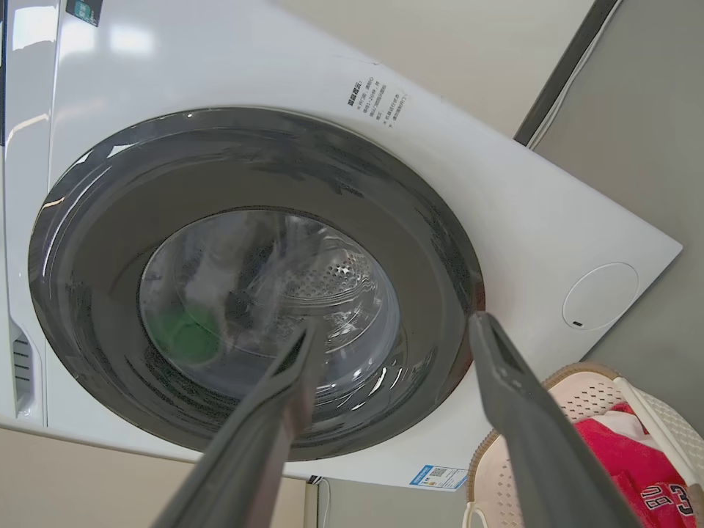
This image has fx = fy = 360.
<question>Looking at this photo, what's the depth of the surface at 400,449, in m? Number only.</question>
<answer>0.564</answer>
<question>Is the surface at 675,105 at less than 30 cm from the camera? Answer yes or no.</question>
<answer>No.</answer>
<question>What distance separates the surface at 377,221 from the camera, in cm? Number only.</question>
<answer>36.9</answer>
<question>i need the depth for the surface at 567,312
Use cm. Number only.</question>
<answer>45.5</answer>
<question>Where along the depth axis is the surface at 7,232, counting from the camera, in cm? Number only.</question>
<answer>40.5</answer>
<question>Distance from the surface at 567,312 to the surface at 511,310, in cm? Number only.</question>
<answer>8.3</answer>
